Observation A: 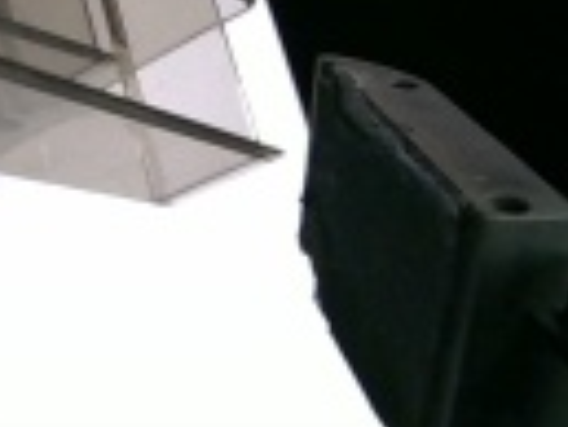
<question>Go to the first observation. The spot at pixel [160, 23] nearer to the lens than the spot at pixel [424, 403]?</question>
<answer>No</answer>
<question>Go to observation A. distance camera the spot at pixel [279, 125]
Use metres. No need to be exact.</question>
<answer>About 0.47 metres from the camera.</answer>
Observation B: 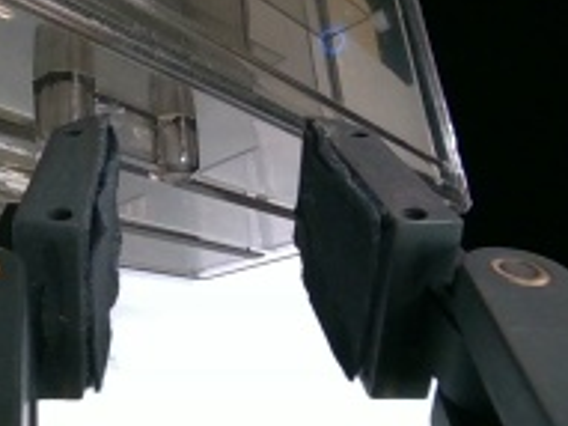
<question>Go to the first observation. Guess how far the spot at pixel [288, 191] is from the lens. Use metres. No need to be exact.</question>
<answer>Somewhere near 0.45 metres.</answer>
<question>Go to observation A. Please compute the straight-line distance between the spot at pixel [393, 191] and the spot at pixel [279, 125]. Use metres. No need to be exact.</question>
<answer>It's about 0.37 metres.</answer>
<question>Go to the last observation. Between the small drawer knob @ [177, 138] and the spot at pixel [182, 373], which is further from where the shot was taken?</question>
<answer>The spot at pixel [182, 373] is further.</answer>
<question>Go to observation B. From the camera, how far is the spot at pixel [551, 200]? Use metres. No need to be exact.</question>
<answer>The depth is 1.02 metres.</answer>
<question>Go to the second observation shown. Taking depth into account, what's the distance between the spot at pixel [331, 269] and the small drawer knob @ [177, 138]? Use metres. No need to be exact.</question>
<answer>Around 0.03 metres, point to point.</answer>
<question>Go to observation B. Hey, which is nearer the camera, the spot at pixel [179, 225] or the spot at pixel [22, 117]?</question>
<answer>The closer one is the spot at pixel [22, 117].</answer>
